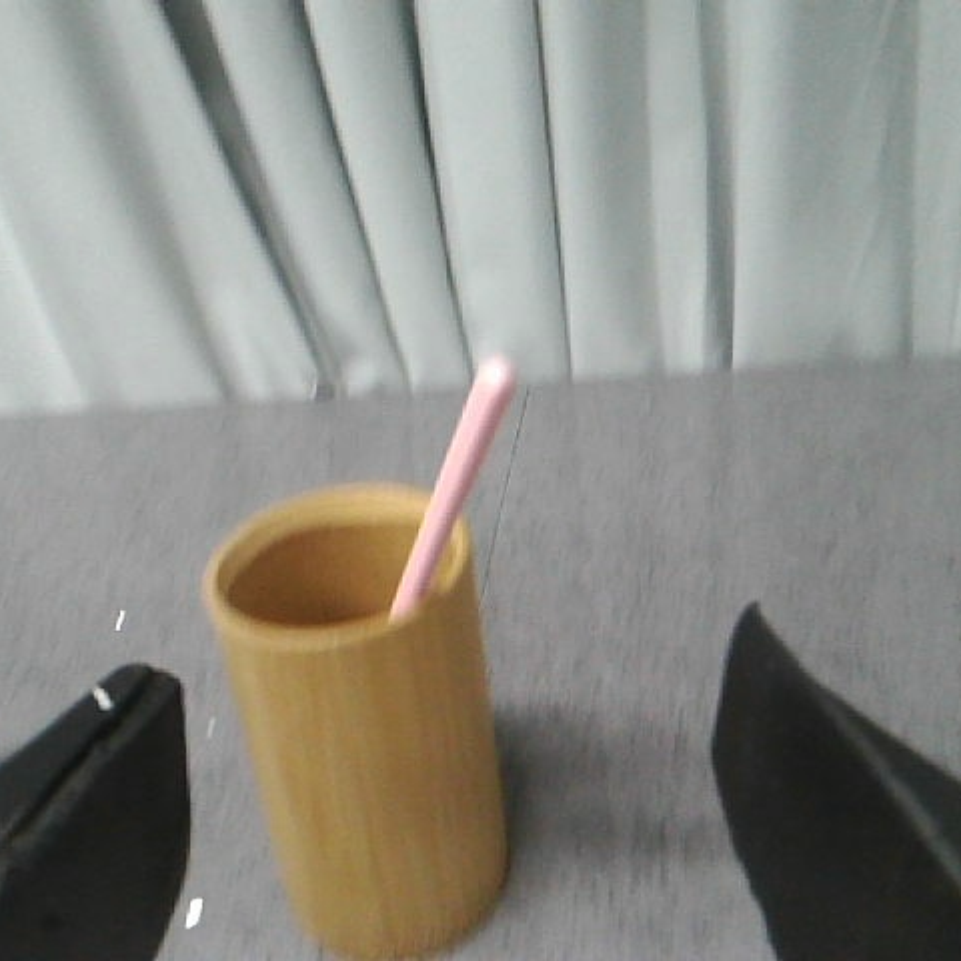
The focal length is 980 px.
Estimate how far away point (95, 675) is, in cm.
48.4
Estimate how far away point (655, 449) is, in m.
0.595
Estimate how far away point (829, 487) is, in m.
0.530
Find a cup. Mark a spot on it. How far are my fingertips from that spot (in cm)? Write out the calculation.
Where the fingertips would meet: pixel (449, 727), depth ≈ 11.7 cm
Cup: pixel (365, 711), depth ≈ 27.7 cm
Forward = object depth - fingertip depth = 27.7 - 11.7 = 16.0 cm
Right of the fingertips ≈ -1.9 cm
Down from the fingertips ≈ 4.0 cm
Total distance = √(forward² + right² + down²) = √(16.0² + (-1.9)² + 4.0²) = 16.6 cm
